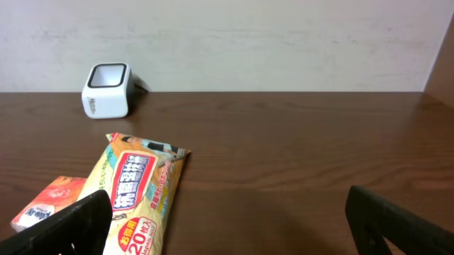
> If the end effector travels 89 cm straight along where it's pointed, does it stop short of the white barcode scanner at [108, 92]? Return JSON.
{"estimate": false}
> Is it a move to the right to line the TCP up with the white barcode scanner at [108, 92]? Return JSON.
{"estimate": false}
